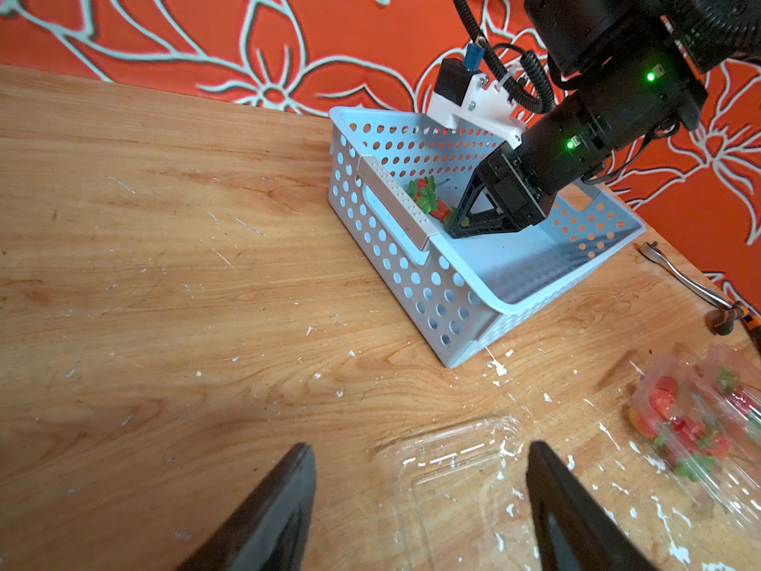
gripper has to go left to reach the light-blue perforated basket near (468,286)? no
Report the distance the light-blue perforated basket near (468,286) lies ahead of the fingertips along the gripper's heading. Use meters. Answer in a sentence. For the fingertips to be even with the light-blue perforated basket near (468,286), the arm must advance 0.101 m.
